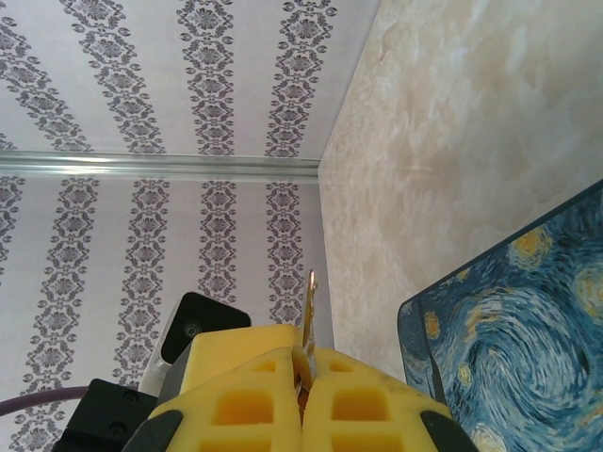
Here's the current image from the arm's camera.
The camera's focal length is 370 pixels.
From the camera, how far is the Starry Night box at <513, 339>?
Answer: 11.7 centimeters.
Pixel <398, 23> is it farther from camera than pixel <93, 246>?
Answer: No.
what depth is pixel <368, 255> at
Answer: 46.6 centimeters or so.
Which sits closer to the camera, pixel <594, 316> or pixel <11, 166>, in this frame?
Answer: I'd say pixel <594, 316>.
Checking: how far is pixel <271, 210> from my camera right now?
Answer: It's roughly 77.8 centimeters from the lens.
